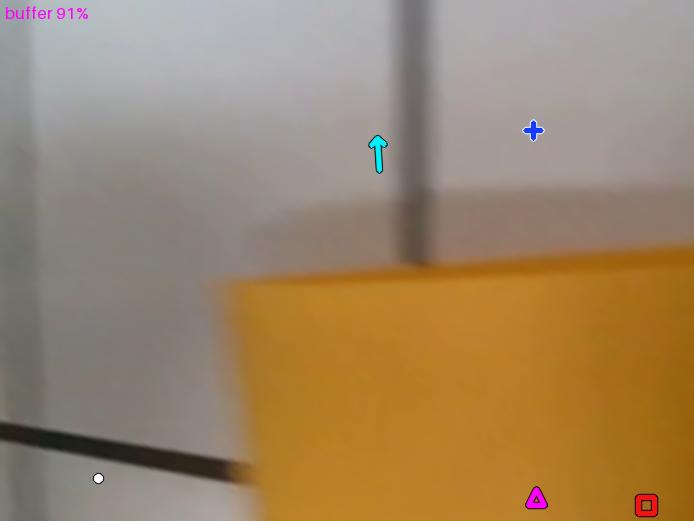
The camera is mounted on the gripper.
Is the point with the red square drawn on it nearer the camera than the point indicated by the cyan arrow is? yes
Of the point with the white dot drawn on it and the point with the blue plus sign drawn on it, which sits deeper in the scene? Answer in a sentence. the point with the white dot drawn on it
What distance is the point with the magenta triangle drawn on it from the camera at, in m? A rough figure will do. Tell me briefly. About 0.11 metres from the camera.
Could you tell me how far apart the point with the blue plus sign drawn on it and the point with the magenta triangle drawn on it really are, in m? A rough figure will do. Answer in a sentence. The distance is about 0.05 metres.
